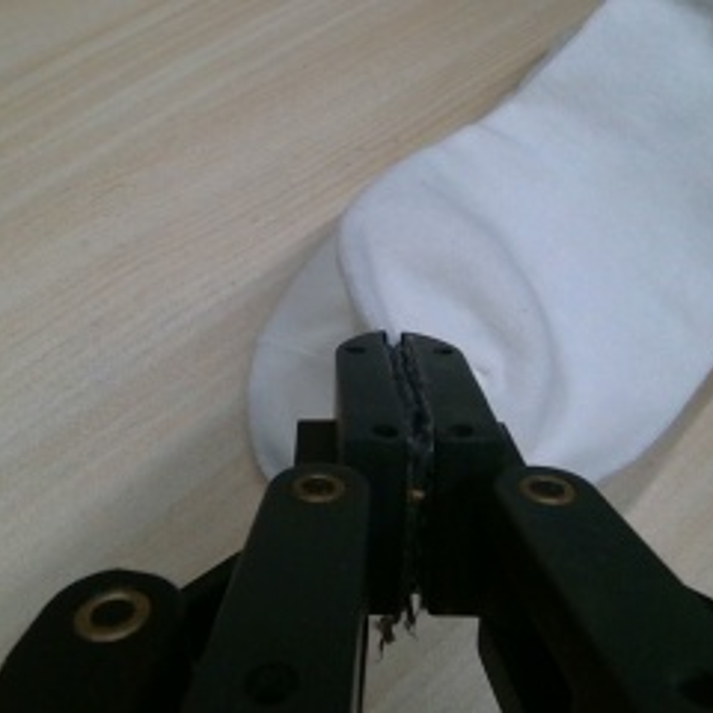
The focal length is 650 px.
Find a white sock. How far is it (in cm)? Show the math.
Position in the image: (568, 245)
Edge pixels: (440, 146), (706, 374)
Size in pixels = √((706 − 440)² + (374 − 146)²) = 350 px
Actual size ≈ 7.7 cm
Depth = focal length × actual size ÷ size in pixels = 650 × 7.7 ÷ 350 = 14.3 cm
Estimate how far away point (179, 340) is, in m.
0.147
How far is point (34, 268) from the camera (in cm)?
14.9
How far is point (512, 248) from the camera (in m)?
0.133
